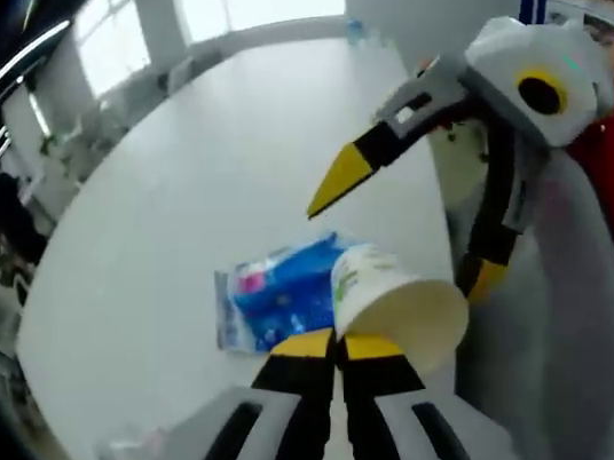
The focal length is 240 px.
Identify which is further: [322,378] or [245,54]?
[245,54]

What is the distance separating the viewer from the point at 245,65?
3.625 ft

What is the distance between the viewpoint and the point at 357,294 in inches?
4.50

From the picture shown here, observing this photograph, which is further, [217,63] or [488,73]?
[217,63]

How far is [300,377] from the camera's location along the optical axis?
69 mm

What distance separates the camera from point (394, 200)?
35.7 centimetres

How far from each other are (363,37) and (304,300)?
1.518 meters

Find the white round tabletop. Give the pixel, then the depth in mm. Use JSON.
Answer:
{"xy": [188, 211], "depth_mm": 420}

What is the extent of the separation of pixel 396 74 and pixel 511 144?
32.82 inches

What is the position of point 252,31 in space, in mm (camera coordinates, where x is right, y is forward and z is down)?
(-601, 1744, -1918)

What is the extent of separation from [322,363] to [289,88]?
0.830 m

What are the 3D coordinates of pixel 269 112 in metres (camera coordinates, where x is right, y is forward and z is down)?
(-0.110, 0.614, -0.322)

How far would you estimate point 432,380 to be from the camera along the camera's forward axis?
0.658 feet

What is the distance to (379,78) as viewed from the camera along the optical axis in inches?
27.61

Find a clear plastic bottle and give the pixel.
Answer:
(128, 451)

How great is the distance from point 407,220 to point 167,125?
0.873 m

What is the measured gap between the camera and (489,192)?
117 millimetres

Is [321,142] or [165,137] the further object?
[165,137]

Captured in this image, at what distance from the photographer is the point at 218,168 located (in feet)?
1.591
